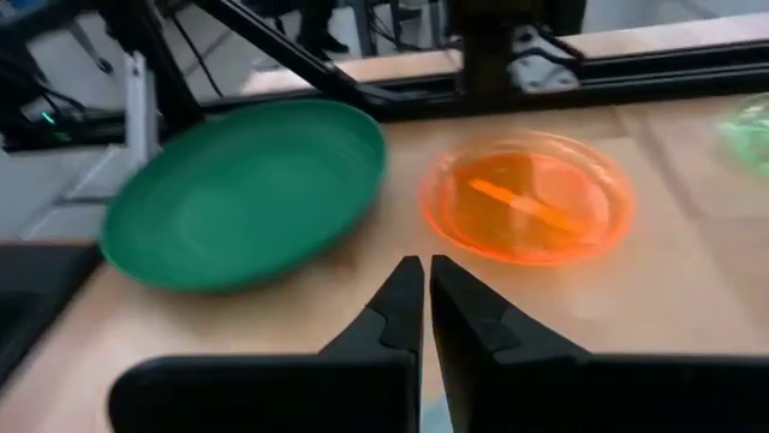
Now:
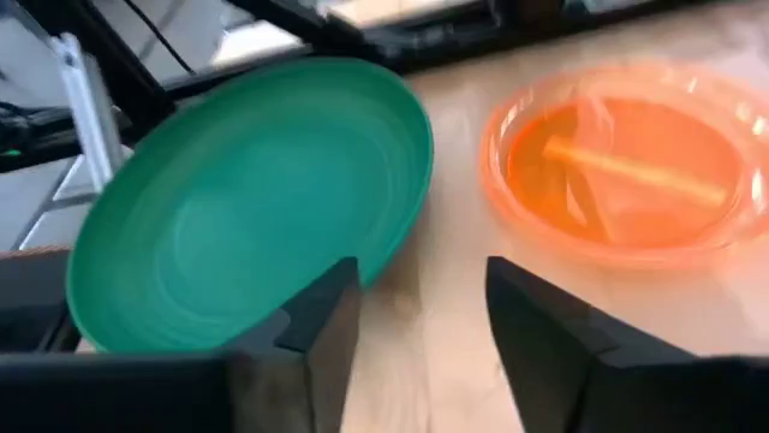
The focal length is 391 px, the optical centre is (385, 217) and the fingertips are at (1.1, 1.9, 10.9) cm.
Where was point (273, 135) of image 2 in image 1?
[274, 147]
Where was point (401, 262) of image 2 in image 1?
[347, 246]
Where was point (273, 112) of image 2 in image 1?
[277, 131]
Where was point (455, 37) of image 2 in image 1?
[425, 97]
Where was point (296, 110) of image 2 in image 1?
[294, 131]
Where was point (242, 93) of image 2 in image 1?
[255, 116]
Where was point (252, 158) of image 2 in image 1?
[256, 161]
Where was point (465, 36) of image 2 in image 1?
[433, 98]
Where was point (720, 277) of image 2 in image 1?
[565, 275]
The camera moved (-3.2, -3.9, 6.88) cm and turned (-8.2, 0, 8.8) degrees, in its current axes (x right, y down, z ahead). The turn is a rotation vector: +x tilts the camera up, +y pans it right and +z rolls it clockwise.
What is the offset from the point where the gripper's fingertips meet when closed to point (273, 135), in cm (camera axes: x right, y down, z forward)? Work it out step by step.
Same point in image 1: (274, 147)
Lens distortion: small
With the camera's turn undone = (274, 147) rotated by (8.2, 0, -8.8) degrees = (256, 106)
Shift in y = 106 - 135 = -29 px
Pixels from centre = 106 - 217 = -111 px
Depth = (focal length * move down - pixels from centre * move ahead) / shift = (391 * (-3.9) - (-111) * 6.88) / (-29) = (-1524.9 - (-763.68)) / (-29) = -761.22 / (-29) = 26.2 cm
Right of the camera = (x - centre x) * depth / focal length = (273 - 385) * 26.2 / 391 = -7.5 cm
Down from the camera = (y - centre y) * depth / focal length = (135 - 217) * 26.2 / 391 = -5.5 cm
Offset = (right, down, depth) - fingertips = (-7.5, -5.5, 26.2) - (1.1, 1.9, 10.9) = (-8.6, -7.4, 15.3) cm
Would the fingertips close on that exact spot? no
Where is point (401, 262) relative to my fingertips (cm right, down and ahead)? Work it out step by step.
Same point in image 1: (347, 246)
Lens distortion: small
With the camera's turn undone = (347, 246) rotated by (8.2, 0, -8.8) degrees = (348, 196)
Shift in y = 196 - 262 = -66 px
Pixels from centre = 196 - 217 = -21 px
Depth = (focal length * move down - pixels from centre * move ahead) / shift = (391 * (-3.9) - (-21) * 6.88) / (-66) = (-1524.9 - (-144.48)) / (-66) = -1380.42 / (-66) = 20.9 cm
Right of the camera = (x - centre x) * depth / focal length = (401 - 385) * 20.9 / 391 = 0.9 cm
Down from the camera = (y - centre y) * depth / focal length = (262 - 217) * 20.9 / 391 = 2.4 cm
Offset = (right, down, depth) - fingertips = (0.9, 2.4, 20.9) - (1.1, 1.9, 10.9) = (-0.2, 0.5, 10.0) cm
Would the fingertips close on that exact spot? no
